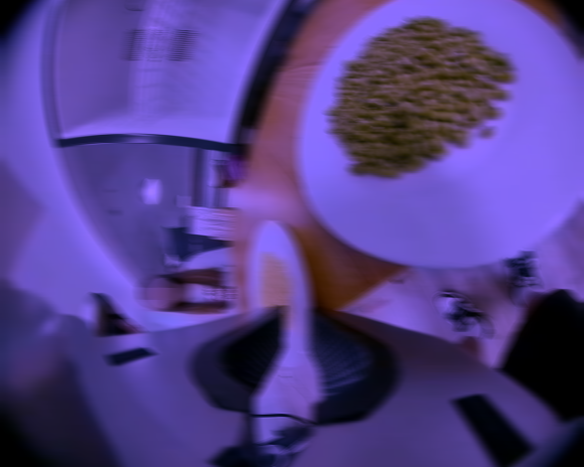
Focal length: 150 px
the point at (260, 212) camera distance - 24.2 cm
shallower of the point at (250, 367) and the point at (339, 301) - the point at (250, 367)
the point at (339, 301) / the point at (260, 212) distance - 18.5 cm
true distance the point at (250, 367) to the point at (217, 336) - 2.8 cm
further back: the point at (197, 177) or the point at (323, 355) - the point at (197, 177)
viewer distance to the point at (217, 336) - 6.2 cm
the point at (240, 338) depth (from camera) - 6.2 cm
